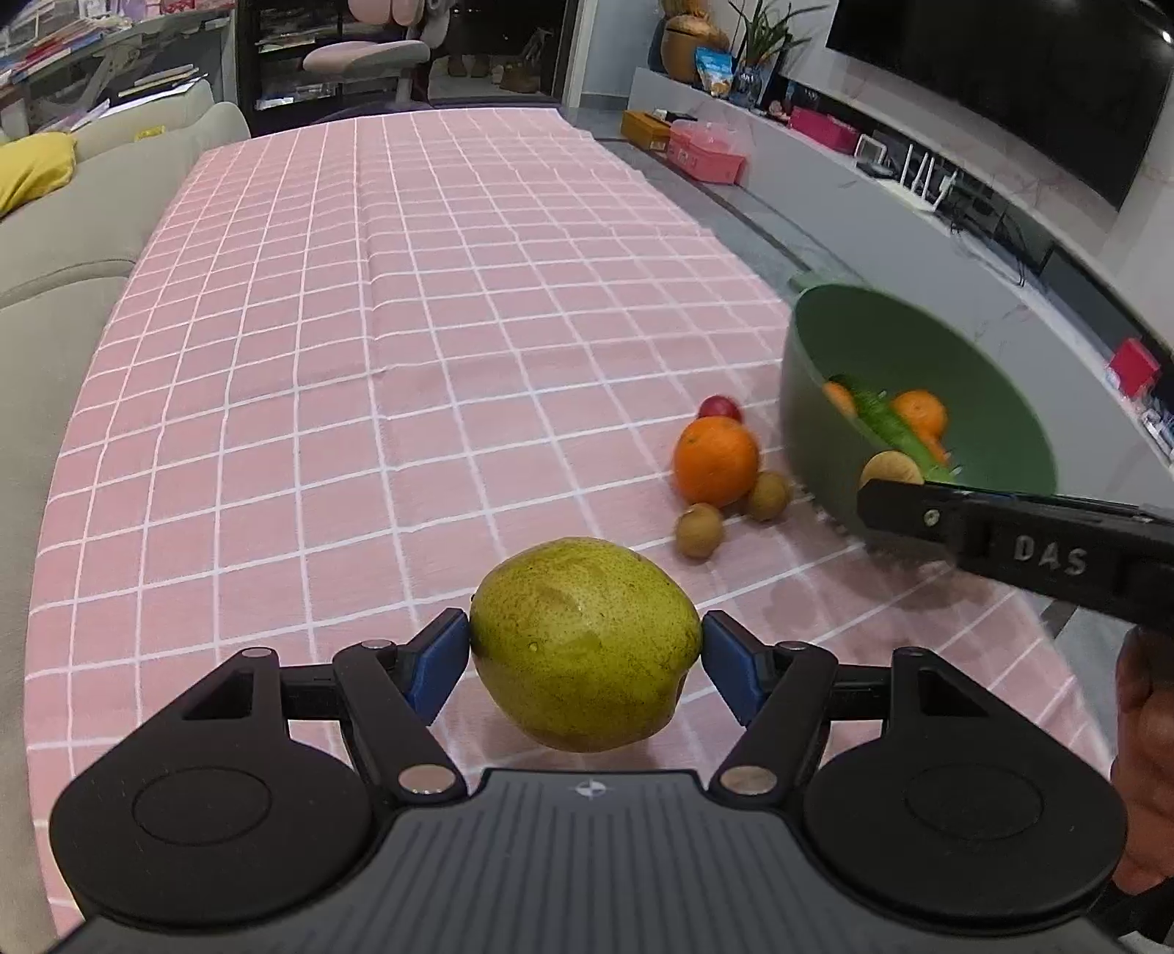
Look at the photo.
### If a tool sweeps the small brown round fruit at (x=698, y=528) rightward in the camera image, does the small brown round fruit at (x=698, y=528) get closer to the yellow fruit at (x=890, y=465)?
yes

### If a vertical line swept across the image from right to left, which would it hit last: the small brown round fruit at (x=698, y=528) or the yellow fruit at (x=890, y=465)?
the small brown round fruit

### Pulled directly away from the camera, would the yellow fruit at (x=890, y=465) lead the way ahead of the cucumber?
no

